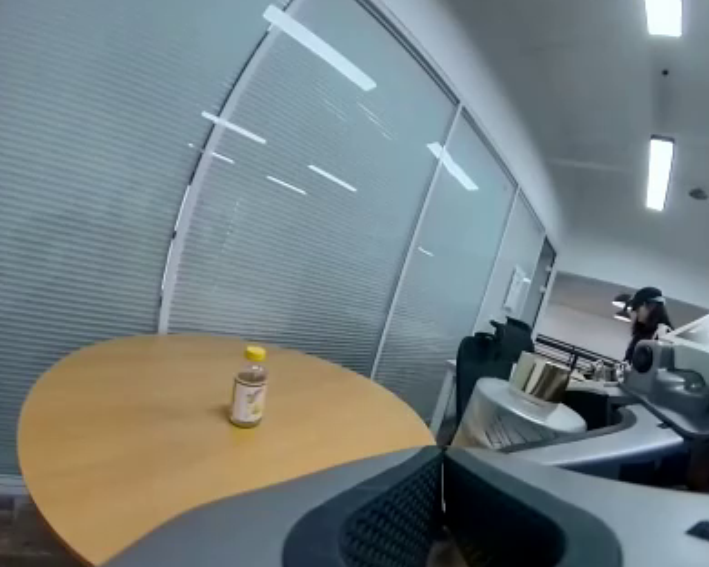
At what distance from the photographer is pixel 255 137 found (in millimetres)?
1051

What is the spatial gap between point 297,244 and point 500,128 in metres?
1.829

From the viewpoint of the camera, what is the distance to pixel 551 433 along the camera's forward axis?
0.088 meters

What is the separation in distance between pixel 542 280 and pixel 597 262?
869 mm

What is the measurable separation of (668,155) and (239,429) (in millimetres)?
2996

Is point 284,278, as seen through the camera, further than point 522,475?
Yes

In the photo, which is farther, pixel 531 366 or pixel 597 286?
pixel 597 286

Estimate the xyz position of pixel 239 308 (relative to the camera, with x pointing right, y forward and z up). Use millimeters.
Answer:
(-477, 1158, -93)

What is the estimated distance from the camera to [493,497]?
0.196 ft

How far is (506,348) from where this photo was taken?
91.4cm

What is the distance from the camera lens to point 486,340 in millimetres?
1022

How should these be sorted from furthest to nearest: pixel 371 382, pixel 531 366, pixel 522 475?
pixel 371 382 → pixel 531 366 → pixel 522 475

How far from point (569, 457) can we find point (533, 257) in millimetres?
3326

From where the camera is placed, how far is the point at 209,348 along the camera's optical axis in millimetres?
968

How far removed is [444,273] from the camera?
6.049 ft

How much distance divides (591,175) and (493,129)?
7.115 feet

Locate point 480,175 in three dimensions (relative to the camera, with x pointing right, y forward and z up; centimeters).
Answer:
(88.9, 184.5, 83.6)

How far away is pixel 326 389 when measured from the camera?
865mm

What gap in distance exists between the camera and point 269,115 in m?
1.055

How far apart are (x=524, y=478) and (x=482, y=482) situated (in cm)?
1.4

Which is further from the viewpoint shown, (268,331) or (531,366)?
(268,331)

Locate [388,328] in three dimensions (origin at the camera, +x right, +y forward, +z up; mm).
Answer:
(195, 1639, -267)

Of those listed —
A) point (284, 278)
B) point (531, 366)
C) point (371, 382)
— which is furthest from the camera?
point (284, 278)
